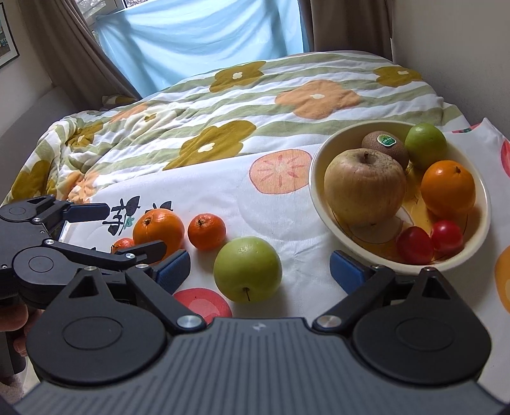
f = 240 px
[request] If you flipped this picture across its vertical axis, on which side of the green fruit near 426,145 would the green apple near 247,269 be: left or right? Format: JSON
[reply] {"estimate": "right"}
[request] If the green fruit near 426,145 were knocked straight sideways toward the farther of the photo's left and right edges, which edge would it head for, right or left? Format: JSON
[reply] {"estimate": "left"}
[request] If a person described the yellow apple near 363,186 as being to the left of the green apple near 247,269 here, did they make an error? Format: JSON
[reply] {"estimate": "yes"}
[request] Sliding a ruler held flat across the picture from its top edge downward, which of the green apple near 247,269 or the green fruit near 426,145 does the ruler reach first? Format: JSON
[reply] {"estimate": "the green fruit"}
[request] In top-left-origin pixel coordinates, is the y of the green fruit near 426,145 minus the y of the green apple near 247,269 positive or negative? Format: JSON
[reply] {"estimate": "negative"}
